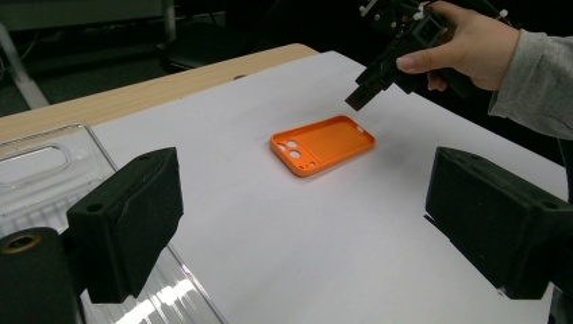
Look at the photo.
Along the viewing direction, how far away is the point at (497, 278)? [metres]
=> about 0.071 m
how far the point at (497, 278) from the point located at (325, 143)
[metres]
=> about 0.349 m
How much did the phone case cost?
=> I can't tell its price from the photo.
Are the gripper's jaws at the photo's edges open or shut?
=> Open
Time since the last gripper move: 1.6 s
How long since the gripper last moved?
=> It last moved 1.6 s ago.
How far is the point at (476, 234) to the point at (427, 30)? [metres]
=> about 0.301 m
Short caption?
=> Phone case on a white tabletop
